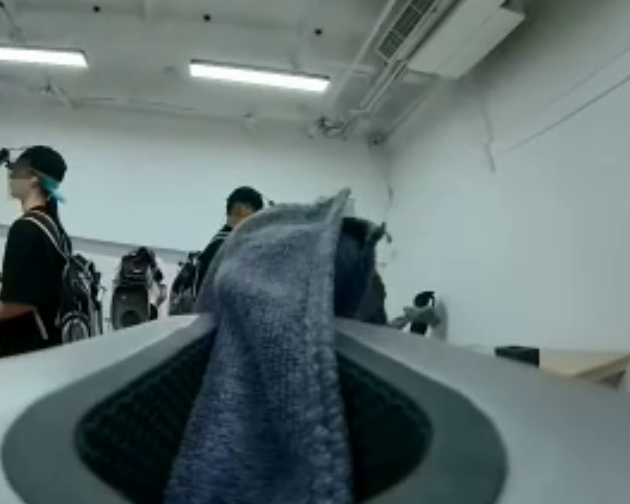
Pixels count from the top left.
Q: Give the range difference of point 468,326 relative to point 507,120.
A: Roughly 0.61 metres
Q: Give the range difference of point 220,206 relative to point 511,180.
A: Roughly 1.45 metres
Q: Give the range difference of point 215,185 relative to point 449,3.
A: Roughly 2.12 metres
Q: At what distance from the camera does point 51,53 appear?
A: Roughly 2.16 metres
Q: What distance separates point 51,53 from point 220,206?
A: Roughly 2.49 metres
Q: Determine the distance from point 215,185 to point 449,3.
A: Roughly 3.15 metres
